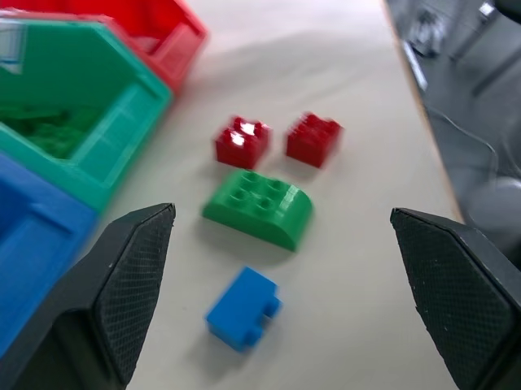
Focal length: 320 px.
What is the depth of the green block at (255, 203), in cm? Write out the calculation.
Real size ≈ 5.7 cm
Edge pixels: (217, 189), (307, 223)
Apparent size = sqrt((307 - 217)^2 + (223 - 189)^2) = 96 px
Depth = focal length * real size / apparent size = 320 * 5.7 / 96 = 19.0 cm
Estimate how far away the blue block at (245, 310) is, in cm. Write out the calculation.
Real size ≈ 3.3 cm
Edge pixels: (223, 340), (268, 280)
Apparent size = sqrt((268 - 223)^2 + (340 - 280)^2) = 75 px
Depth = focal length * real size / apparent size = 320 * 3.3 / 75 = 14.1 cm
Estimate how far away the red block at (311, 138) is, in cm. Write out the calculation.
Real size ≈ 3.3 cm
Edge pixels: (289, 130), (334, 147)
Apparent size = sqrt((334 - 289)^2 + (147 - 130)^2) = 48 px
Depth = focal length * real size / apparent size = 320 * 3.3 / 48 = 22.0 cm
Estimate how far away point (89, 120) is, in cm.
24.6
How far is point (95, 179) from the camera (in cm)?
17.4
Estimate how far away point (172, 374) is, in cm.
13.7
